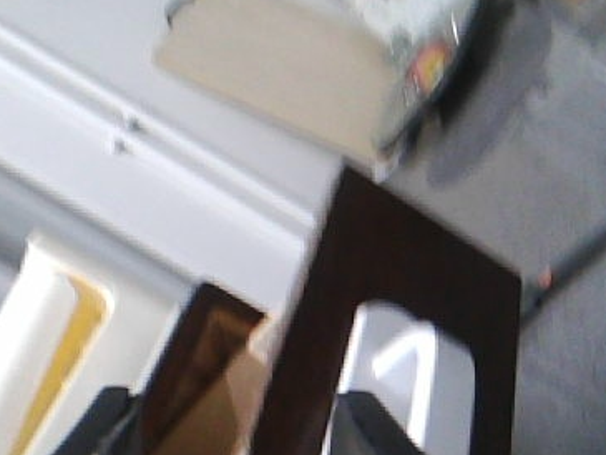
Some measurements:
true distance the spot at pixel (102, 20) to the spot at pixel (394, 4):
413 millimetres
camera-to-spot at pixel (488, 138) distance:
893 millimetres
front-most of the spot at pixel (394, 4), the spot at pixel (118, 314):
the spot at pixel (118, 314)
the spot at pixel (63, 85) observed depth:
1061 millimetres
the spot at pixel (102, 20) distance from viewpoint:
1156 millimetres
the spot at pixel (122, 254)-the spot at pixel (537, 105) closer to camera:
the spot at pixel (537, 105)
